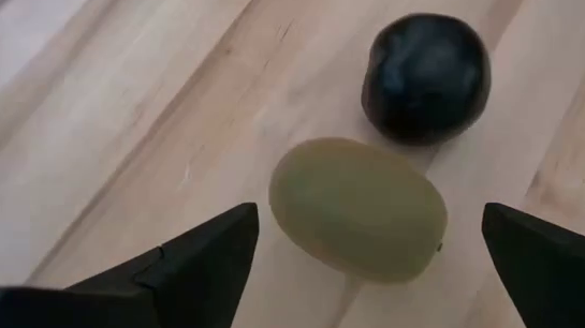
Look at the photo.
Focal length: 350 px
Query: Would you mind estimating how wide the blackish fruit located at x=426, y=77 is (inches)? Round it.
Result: 2 inches
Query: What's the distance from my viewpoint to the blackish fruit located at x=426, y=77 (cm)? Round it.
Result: 14 centimeters
